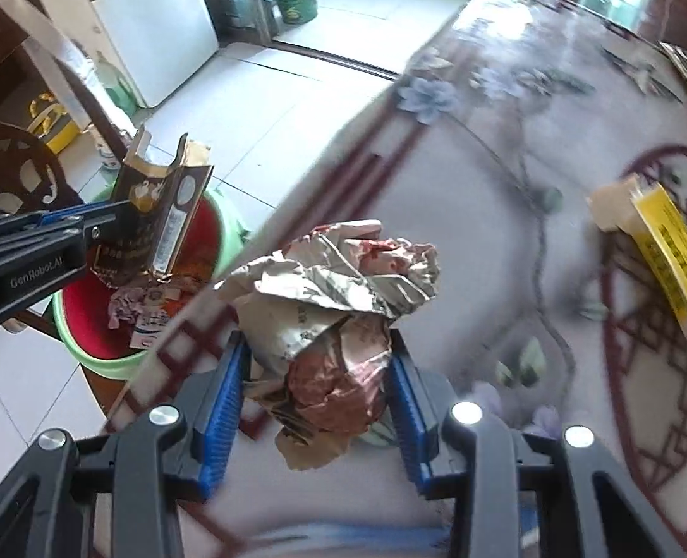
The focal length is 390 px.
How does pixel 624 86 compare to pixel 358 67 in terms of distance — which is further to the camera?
pixel 358 67

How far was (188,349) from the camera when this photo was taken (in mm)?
255

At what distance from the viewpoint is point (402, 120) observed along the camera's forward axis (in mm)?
324

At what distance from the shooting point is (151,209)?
0.189 meters

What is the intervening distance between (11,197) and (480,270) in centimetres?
63.5

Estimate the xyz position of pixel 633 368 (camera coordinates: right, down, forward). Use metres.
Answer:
(0.215, 0.072, 0.223)

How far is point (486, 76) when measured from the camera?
0.344 metres

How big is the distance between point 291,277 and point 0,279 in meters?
0.095

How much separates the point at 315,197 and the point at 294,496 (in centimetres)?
21.6

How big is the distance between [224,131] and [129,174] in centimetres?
130.8

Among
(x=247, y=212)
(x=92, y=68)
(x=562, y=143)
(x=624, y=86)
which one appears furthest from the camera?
(x=247, y=212)

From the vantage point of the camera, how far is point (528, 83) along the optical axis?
1.110 ft

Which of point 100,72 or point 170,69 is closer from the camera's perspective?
point 100,72

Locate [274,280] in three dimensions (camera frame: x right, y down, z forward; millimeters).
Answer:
(-20, 1, 112)

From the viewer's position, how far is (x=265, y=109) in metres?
1.372

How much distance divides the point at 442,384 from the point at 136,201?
0.595ft

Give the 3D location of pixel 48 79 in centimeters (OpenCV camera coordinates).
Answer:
(-46.1, -30.4, 41.8)

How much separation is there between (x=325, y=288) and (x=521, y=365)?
18.4 cm

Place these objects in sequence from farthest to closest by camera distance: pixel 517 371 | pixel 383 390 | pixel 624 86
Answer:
pixel 624 86, pixel 517 371, pixel 383 390

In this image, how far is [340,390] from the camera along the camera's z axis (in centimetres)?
10.6

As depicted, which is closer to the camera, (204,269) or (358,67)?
(204,269)

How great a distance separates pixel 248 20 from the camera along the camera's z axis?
1.496 metres

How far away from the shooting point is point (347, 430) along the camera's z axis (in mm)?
111
